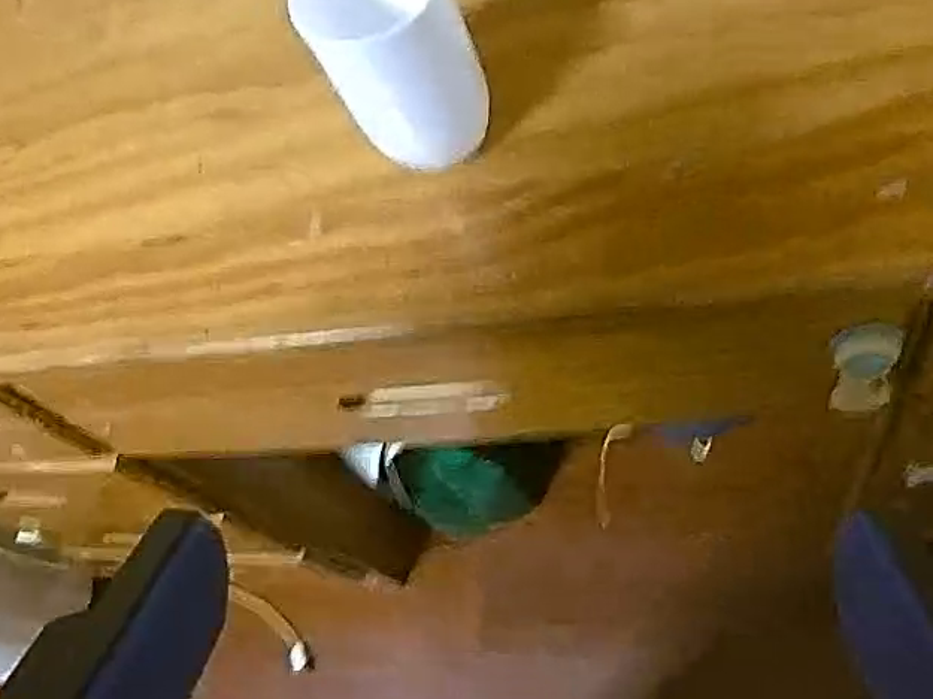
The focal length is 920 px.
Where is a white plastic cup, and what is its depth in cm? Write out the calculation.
Position in the image: (391, 63)
Endpoints: (326, 77), (464, 20)
Span in the image = √((464 - 326)² + (77 - 20)²) = 149 px
Actual span ≈ 5.5 cm
Depth = focal length × actual span / span in the image = 920 × 5.5 / 149 = 34.0 cm
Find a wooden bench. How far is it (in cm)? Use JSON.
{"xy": [821, 56], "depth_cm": 36.5}
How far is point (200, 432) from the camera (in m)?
0.492
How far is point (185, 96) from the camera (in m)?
0.441
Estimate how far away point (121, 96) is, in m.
0.455
